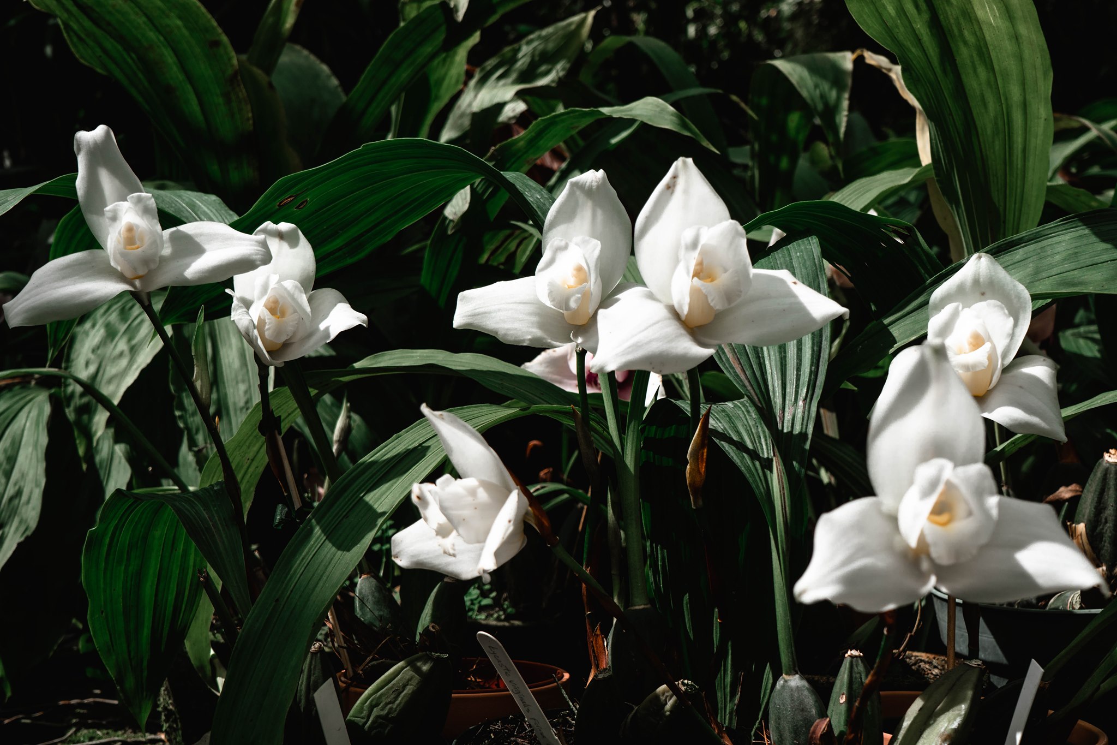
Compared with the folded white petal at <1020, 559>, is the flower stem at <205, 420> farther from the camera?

yes

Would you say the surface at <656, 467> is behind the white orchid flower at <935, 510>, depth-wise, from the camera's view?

yes

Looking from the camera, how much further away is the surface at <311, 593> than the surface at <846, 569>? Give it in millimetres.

About 128 millimetres.

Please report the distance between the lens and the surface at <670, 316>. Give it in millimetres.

Maybe 474 millimetres.

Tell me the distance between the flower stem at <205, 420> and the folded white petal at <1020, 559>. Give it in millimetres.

It comes to 390 millimetres.

